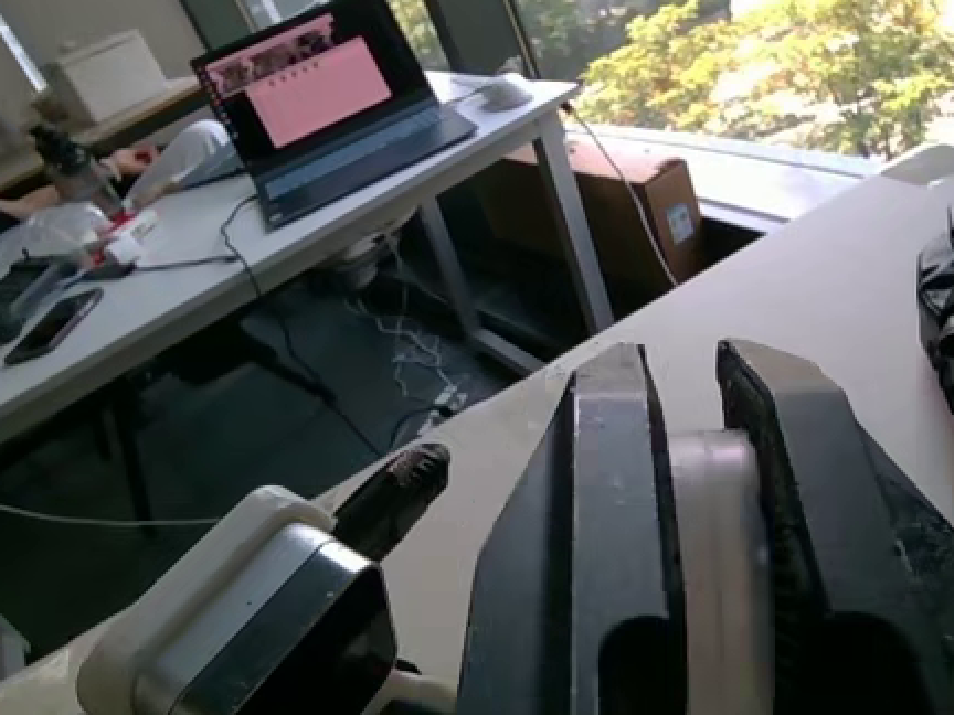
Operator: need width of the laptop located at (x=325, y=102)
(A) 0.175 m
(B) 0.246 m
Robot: (B)
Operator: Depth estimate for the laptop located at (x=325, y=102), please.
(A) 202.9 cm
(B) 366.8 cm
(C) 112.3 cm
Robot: (C)
